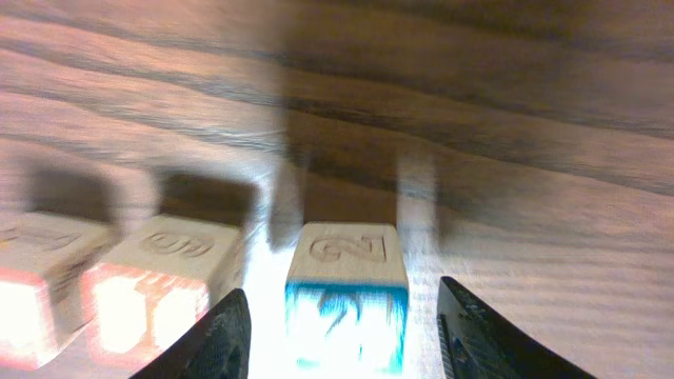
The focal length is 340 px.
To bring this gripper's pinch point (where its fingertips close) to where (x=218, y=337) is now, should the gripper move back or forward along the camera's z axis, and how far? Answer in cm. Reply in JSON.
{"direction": "back", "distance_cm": 2.2}

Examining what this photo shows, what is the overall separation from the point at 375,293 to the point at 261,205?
4.6cm

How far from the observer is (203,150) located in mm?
101

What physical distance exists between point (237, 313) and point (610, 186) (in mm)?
109

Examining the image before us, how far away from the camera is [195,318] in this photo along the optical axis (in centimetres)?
8.5

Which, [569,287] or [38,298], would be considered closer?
[38,298]

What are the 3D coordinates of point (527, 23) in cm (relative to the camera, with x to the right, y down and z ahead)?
(4.8, -4.1, 8.5)

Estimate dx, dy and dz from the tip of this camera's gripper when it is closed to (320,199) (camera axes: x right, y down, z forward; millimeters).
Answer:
(-4, -31, 9)

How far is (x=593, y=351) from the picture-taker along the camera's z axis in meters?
0.117

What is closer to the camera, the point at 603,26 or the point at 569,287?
the point at 603,26

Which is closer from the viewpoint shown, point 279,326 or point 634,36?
point 634,36

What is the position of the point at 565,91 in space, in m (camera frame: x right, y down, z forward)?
(0.061, -0.026, 0.089)

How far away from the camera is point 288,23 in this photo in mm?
88

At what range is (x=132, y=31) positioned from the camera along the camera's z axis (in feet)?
0.299

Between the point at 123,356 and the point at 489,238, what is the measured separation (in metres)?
0.110

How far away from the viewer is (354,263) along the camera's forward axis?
0.282ft

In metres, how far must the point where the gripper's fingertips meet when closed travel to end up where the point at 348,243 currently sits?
0.020

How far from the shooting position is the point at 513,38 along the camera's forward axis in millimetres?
86

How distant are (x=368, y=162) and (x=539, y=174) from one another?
0.049m

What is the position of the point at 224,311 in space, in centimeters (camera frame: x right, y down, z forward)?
(-2.5, 2.9, 7.9)

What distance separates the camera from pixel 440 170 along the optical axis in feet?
0.324

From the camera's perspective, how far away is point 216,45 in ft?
0.299

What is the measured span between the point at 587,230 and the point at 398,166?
0.061 metres

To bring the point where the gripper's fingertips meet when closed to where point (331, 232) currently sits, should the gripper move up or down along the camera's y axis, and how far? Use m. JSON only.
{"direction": "up", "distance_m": 0.022}

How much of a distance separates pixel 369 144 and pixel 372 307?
0.044 m
